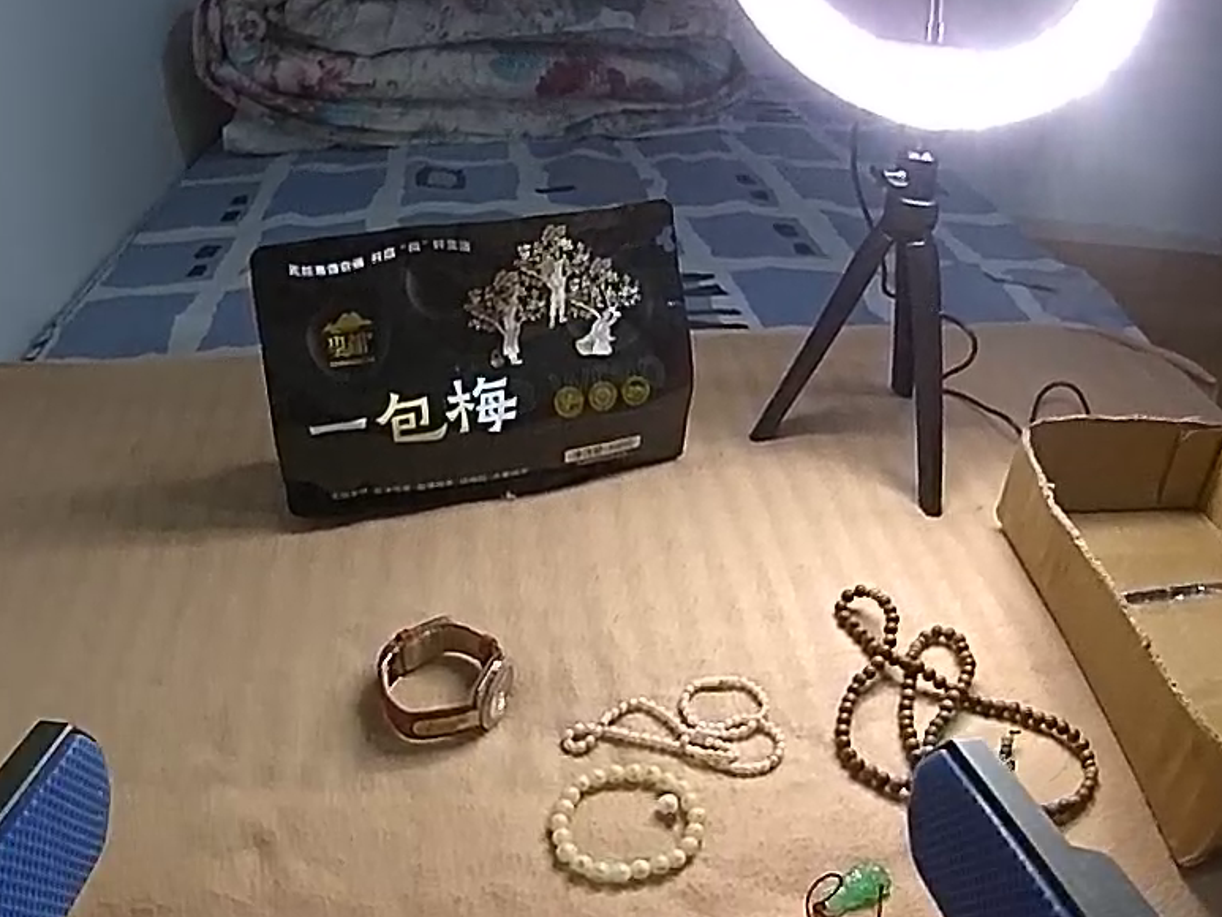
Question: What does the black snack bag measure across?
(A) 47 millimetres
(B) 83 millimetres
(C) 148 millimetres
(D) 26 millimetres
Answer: (C) 148 millimetres

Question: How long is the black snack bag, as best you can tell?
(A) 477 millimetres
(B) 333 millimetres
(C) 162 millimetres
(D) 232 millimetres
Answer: (D) 232 millimetres

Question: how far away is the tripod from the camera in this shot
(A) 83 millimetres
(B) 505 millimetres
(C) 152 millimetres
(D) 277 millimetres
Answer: (B) 505 millimetres

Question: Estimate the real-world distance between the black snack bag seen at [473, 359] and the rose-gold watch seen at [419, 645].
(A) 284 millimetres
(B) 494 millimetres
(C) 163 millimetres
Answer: (C) 163 millimetres

